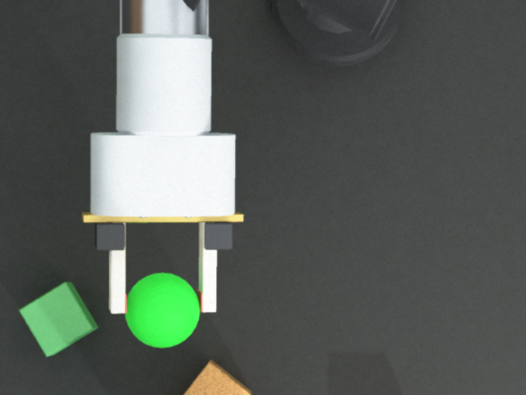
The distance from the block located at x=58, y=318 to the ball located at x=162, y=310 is 0.14 m.
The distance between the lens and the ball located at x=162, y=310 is 1.19 m.
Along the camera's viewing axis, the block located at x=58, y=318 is 1.30 m out.
